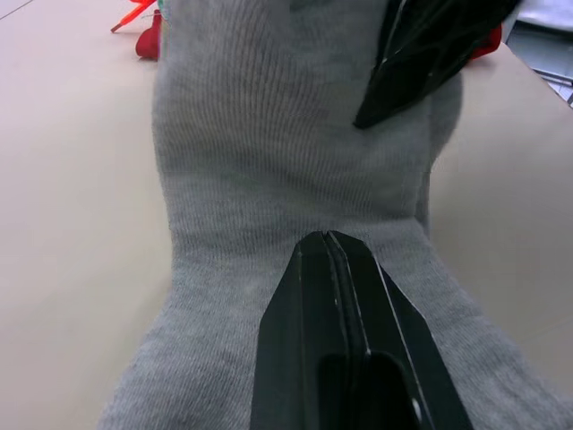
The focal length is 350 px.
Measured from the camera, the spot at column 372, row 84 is 9 centimetres away.
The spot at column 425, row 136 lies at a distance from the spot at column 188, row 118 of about 7 centimetres.
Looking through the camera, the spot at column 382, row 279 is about 7 centimetres away.
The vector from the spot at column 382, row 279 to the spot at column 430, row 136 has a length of 6 centimetres.
